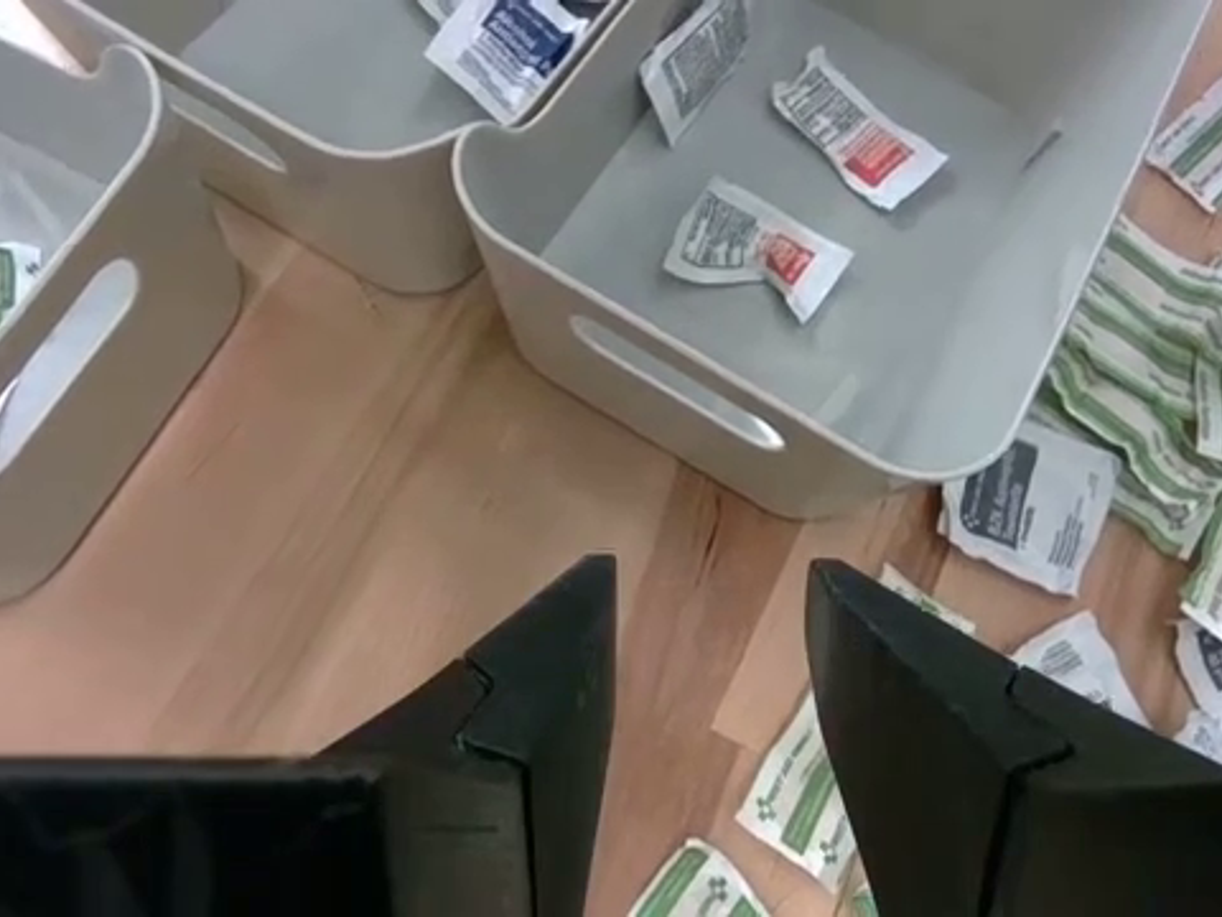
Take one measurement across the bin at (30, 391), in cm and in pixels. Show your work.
Physical size: about 13.4 cm
Opposite edges: (30, 57), (30, 589)
Size in the image = 589 - 57 = 532 px
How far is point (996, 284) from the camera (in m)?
0.257
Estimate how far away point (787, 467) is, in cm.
19.9
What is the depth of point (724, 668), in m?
0.233
